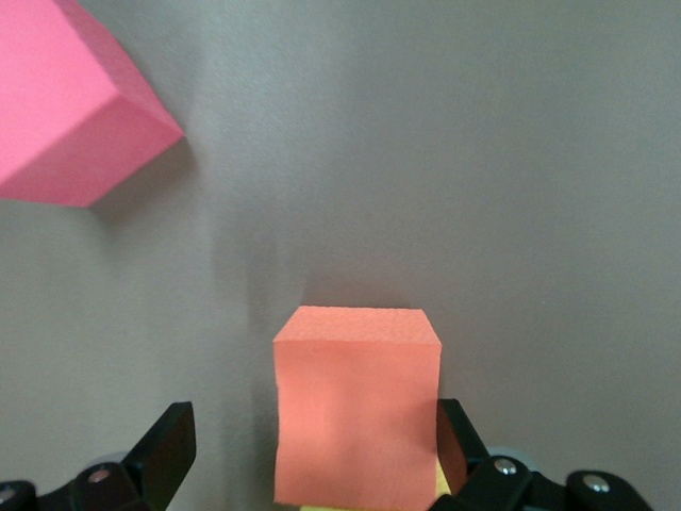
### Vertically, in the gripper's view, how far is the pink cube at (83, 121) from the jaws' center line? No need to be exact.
Up by 109 millimeters

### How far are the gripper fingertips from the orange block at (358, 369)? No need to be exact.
Roughly 36 millimeters

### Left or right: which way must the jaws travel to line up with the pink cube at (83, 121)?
Left

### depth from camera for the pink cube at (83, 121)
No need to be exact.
Roughly 142 millimeters

